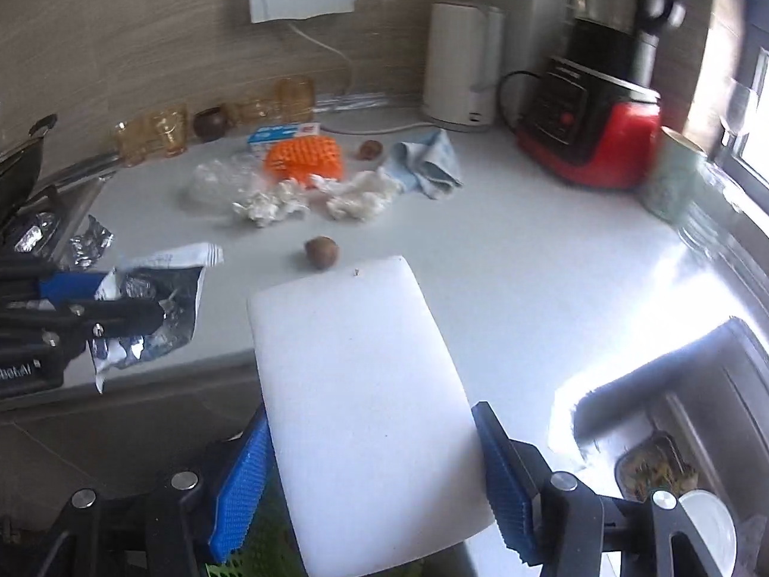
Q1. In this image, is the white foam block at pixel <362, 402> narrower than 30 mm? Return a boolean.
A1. False

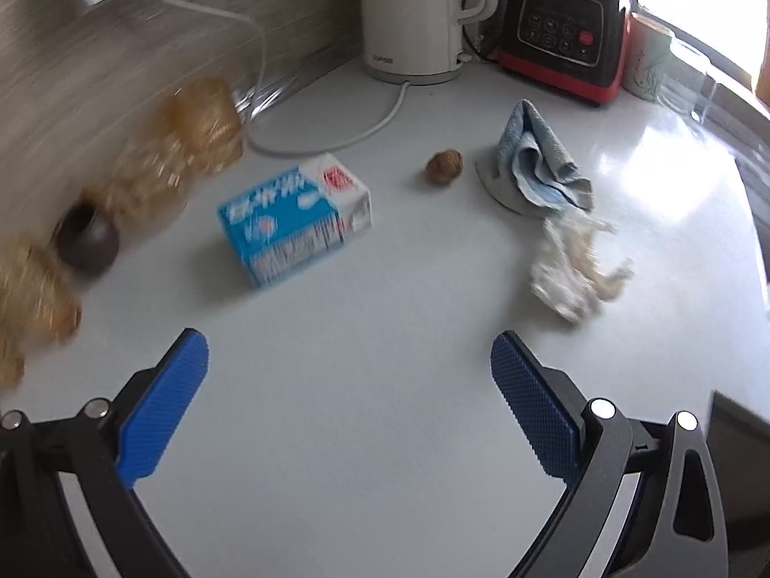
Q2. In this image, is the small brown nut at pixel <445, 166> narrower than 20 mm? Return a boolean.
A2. False

